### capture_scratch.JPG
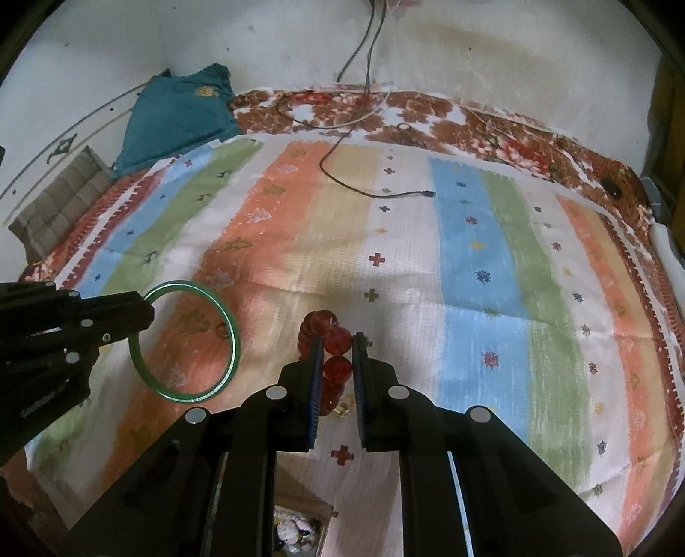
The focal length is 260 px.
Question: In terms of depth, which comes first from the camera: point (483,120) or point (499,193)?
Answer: Point (499,193)

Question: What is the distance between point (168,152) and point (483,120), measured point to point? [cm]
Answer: 91.6 cm

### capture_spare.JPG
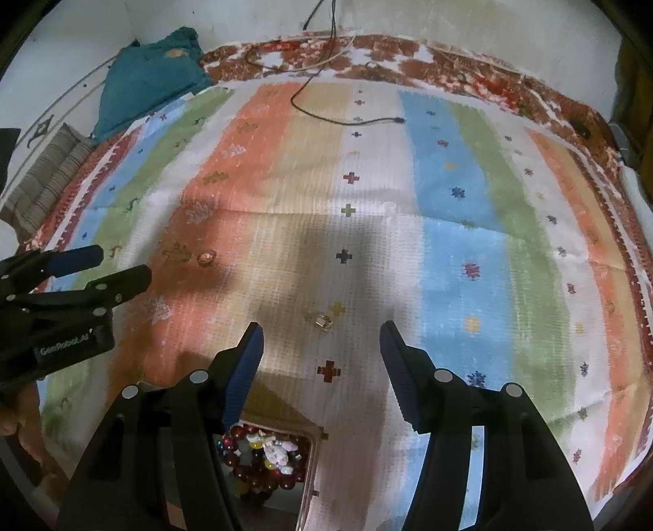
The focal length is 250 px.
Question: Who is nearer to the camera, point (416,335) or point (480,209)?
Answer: Point (416,335)

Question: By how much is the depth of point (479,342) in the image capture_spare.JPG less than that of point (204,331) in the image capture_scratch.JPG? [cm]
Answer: 5.9 cm

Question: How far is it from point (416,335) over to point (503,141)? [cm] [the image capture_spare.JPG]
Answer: 44.6 cm

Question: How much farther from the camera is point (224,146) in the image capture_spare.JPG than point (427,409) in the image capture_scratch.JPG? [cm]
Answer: 28.6 cm

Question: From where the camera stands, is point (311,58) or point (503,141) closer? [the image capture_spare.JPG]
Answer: Point (503,141)

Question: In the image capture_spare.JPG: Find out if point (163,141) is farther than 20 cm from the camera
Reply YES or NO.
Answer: YES

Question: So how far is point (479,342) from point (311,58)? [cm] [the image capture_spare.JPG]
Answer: 75.8 cm

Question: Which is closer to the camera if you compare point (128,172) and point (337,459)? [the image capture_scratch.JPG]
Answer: Point (337,459)

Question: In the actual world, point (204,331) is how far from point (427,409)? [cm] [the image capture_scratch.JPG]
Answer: 26.3 cm

